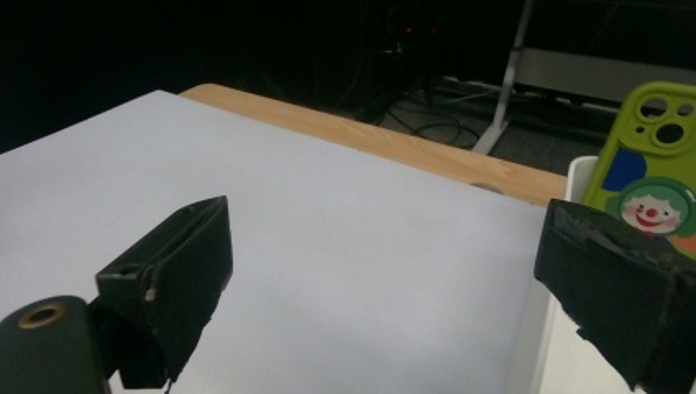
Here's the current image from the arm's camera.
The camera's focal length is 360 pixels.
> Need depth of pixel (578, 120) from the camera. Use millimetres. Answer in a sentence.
Along the camera's viewing axis, pixel (578, 120) is 1743 mm out.
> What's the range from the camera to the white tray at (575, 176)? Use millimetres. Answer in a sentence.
By my estimate, the white tray at (575, 176) is 248 mm from the camera.
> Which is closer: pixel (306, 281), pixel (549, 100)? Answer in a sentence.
Measured from the camera, the closer of pixel (306, 281) and pixel (549, 100) is pixel (306, 281).
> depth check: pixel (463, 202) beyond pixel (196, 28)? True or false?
False
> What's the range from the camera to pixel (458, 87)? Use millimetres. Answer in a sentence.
Relative to the camera, pixel (458, 87) sits at a depth of 2049 mm.
